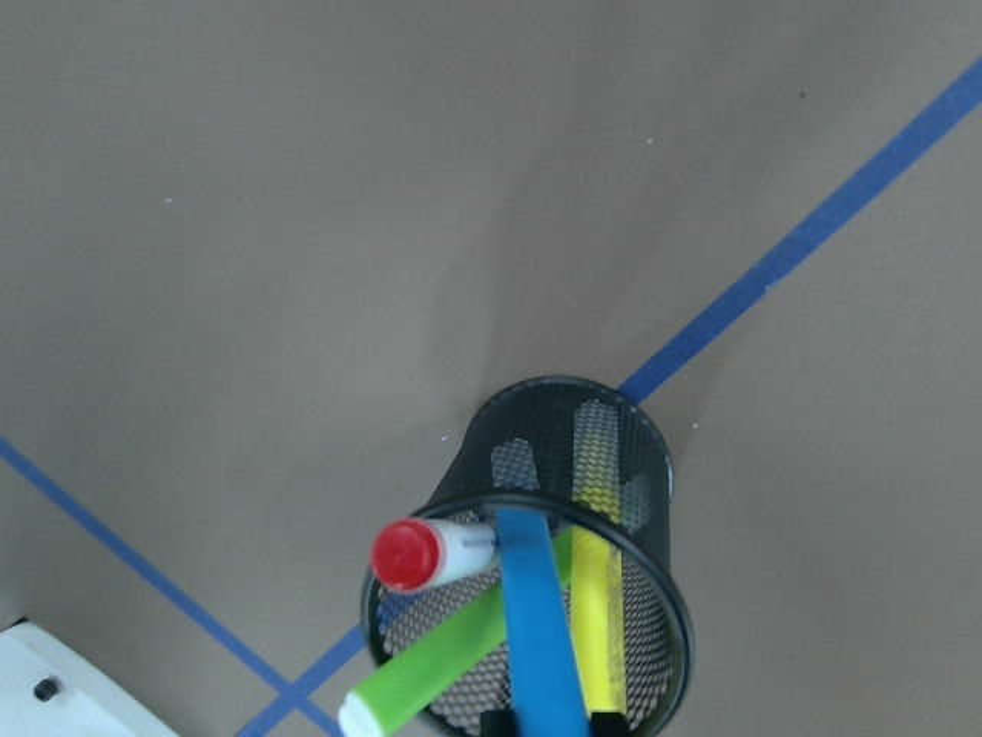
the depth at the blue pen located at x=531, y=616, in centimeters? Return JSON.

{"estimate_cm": 16.2}

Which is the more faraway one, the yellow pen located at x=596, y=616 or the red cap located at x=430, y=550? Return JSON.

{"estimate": "yellow pen"}

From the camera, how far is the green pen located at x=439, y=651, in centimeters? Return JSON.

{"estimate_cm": 16.7}

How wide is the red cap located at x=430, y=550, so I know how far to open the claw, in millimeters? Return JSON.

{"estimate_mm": 16}

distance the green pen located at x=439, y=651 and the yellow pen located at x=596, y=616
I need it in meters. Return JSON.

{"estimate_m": 0.047}

